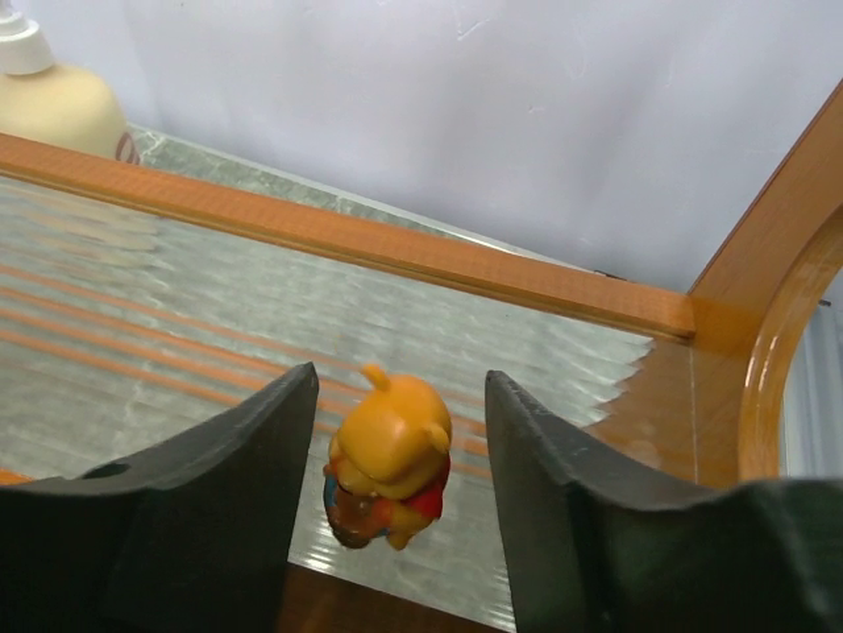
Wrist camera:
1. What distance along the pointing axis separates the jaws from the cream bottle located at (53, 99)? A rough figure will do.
0.21m
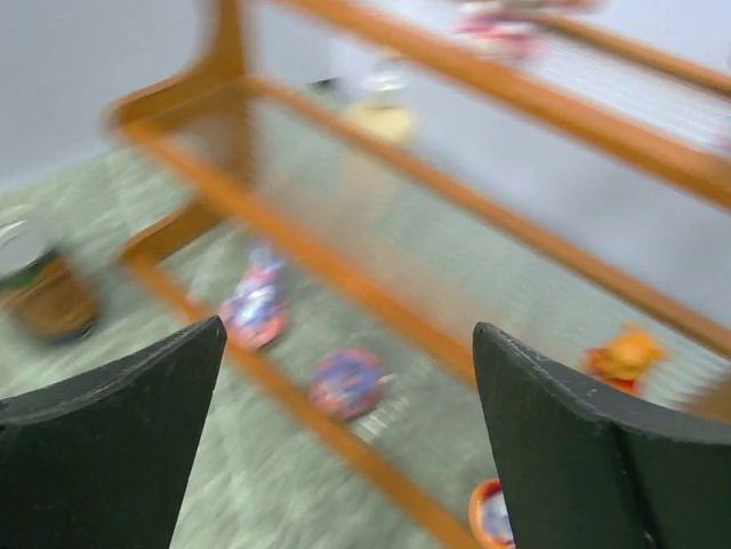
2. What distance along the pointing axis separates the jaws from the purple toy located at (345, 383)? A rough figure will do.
0.08m
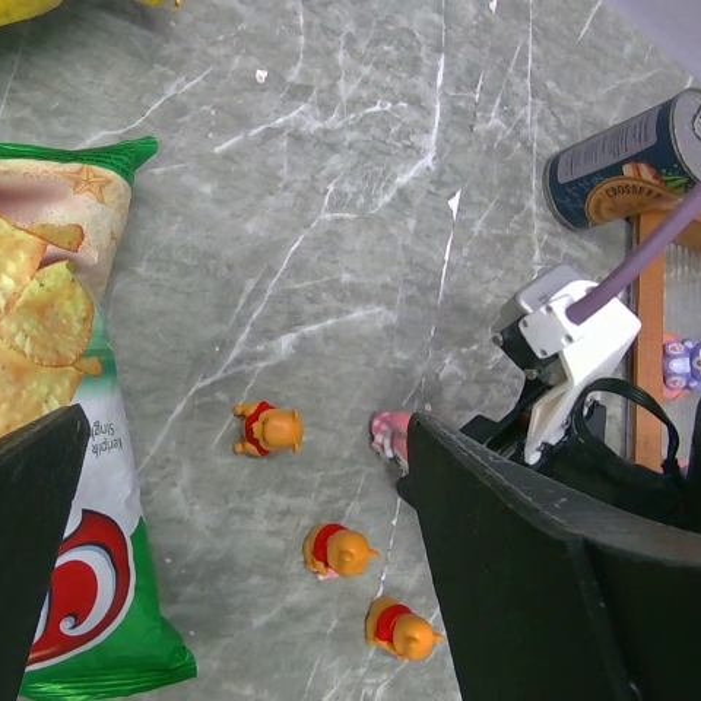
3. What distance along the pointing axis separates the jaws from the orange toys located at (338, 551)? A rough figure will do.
0.04m
